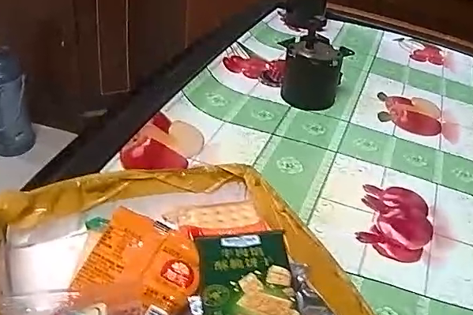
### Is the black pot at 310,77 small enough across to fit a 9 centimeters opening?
yes

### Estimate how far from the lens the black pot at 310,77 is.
It's about 46.2 centimeters away.

